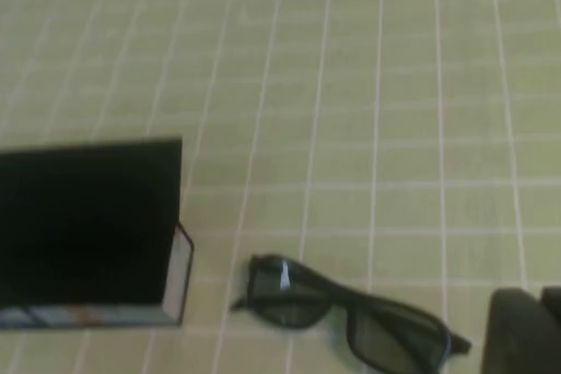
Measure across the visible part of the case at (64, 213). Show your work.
Actual size ≈ 12.9 cm
Edge pixels: (63, 147), (67, 327)
Size in the image = √((67 − 63)² + (327 − 147)²) = 180 px
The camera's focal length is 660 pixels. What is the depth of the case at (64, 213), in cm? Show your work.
Depth = focal length × actual size / size in the image = 660 × 12.9 / 180 = 47.3 cm
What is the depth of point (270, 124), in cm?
55.4
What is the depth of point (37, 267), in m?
0.455
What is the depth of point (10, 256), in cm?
46.4
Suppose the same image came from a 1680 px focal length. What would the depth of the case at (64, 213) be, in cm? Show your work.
Depth = focal length × actual size / size in the image = 1680 × 12.9 / 180 = 120.4 cm
